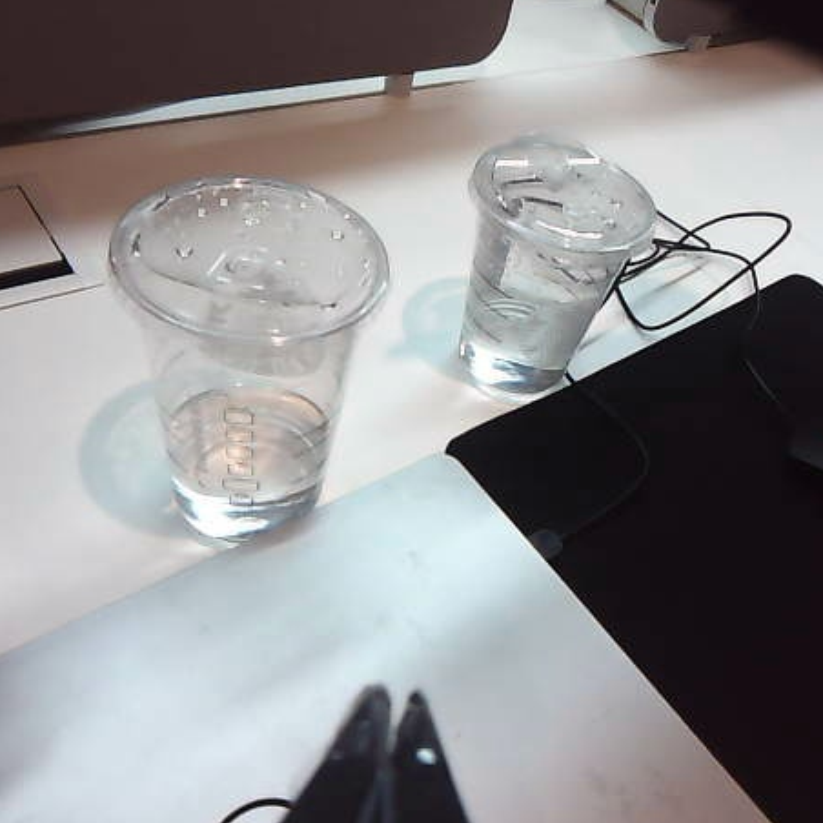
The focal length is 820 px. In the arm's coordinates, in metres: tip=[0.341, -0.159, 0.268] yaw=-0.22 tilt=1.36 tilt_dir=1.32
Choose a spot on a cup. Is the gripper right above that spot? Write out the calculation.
Cup: pixel (252, 277)
Spot straight below the gripper: below the image
Offset right in the image ≈ -0.060 m
Offset up in the image ≈ 0.201 m
Image right, in the arm's axes = (cos(yaw), sin(yaw)) = (cos(-0.22), sin(-0.22)) = (0.976, -0.218)
Image up, in the arm's axes = (-sin(yaw), cos(yaw)) = (0.218, 0.976)
Move = offset right × image right + offset up × image up = -0.060 × (0.976, -0.218) + 0.201 × (0.218, 0.976) = (-0.015, 0.209) m
Goal = tip + move = (0.341, -0.159) + (-0.015, 0.209) = (0.326, 0.050) m
Distance to move = √((-0.015)² + 0.209²) = 0.210 m
Lined up (within 0.02 m)? 0.210 ≥ 0.02, so no
